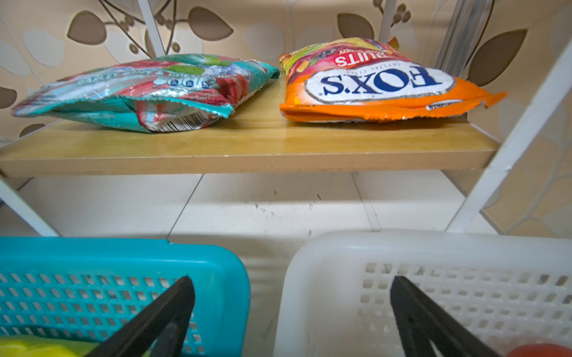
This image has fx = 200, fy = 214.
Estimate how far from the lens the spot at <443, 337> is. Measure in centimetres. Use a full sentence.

Seen from the camera, the spot at <443, 337> lies at a depth of 7.0 cm.

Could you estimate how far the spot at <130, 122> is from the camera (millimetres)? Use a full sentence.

The depth of the spot at <130, 122> is 117 mm.

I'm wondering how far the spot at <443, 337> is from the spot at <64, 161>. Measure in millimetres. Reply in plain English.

Straight-line distance, the spot at <64, 161> to the spot at <443, 337>: 191 mm.

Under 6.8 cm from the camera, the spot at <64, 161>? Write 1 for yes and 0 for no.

0

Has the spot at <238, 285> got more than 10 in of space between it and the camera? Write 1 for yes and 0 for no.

0

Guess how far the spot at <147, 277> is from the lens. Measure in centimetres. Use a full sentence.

The depth of the spot at <147, 277> is 13.2 cm.

